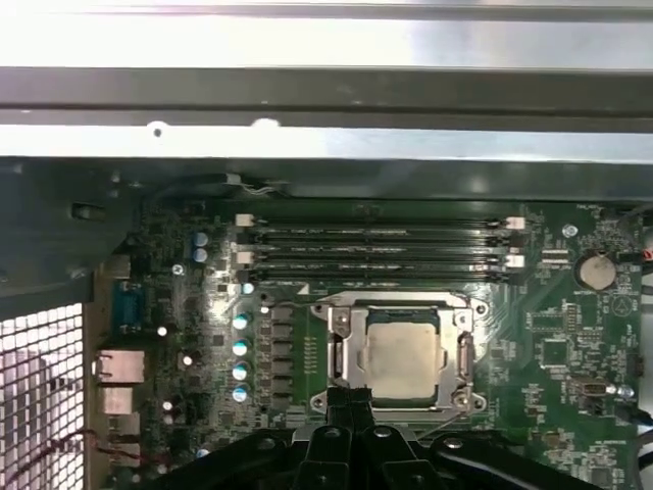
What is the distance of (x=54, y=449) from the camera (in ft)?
0.588

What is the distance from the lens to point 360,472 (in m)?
0.110

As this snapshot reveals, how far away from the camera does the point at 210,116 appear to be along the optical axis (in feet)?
0.281

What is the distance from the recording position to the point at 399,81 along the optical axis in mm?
84

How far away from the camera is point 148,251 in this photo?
0.234m

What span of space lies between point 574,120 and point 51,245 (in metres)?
0.164

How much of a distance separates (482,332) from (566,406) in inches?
2.68

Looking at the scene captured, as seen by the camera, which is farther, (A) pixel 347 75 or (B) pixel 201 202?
(B) pixel 201 202

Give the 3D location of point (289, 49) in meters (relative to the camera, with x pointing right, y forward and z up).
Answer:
(-0.022, 0.259, 0.128)

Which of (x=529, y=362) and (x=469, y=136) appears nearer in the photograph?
(x=469, y=136)

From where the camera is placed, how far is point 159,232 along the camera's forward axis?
23.4cm

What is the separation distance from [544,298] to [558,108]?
0.591ft

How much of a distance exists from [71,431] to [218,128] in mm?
182

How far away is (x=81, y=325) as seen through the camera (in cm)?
19.7

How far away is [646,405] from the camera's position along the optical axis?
0.240 metres

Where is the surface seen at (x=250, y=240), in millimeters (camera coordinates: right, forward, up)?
(-40, 220, 5)

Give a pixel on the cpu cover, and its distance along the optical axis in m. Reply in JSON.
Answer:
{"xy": [342, 355], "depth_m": 0.229}

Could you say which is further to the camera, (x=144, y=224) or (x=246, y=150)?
(x=144, y=224)
